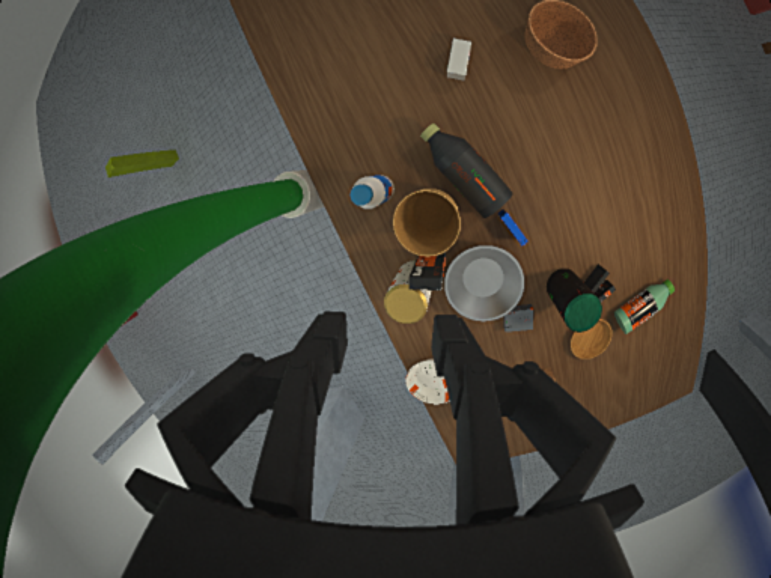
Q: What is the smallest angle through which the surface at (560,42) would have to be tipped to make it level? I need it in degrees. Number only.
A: 0
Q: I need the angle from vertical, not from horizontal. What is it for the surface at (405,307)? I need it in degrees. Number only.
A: 90
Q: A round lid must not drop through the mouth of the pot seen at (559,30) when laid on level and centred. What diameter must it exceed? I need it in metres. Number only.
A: 0.107
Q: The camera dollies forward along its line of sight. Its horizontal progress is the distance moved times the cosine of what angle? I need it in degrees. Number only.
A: 63
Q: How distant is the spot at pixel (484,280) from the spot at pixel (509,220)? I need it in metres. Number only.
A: 0.127
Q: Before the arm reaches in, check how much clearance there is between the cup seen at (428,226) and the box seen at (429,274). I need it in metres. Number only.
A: 0.025
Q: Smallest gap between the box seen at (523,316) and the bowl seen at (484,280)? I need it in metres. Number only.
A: 0.016
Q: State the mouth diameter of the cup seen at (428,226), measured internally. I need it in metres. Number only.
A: 0.085
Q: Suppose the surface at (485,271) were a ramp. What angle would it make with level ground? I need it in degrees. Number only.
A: 0
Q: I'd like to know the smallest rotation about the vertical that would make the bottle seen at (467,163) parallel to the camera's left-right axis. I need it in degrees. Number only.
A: 44
